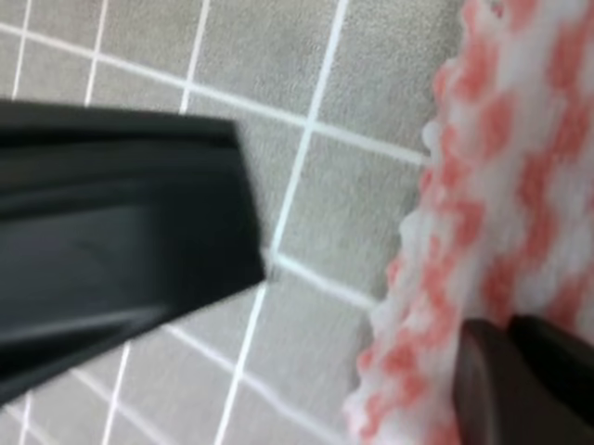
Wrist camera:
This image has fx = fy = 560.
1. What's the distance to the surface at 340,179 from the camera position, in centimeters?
15.0cm or so.
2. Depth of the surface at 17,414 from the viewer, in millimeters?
Roughly 251mm.
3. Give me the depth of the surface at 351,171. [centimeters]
The depth is 14.8cm.
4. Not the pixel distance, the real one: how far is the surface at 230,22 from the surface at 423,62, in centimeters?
Around 6.4cm, point to point.
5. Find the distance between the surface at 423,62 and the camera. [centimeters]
About 13.5cm.
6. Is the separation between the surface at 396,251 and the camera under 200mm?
yes
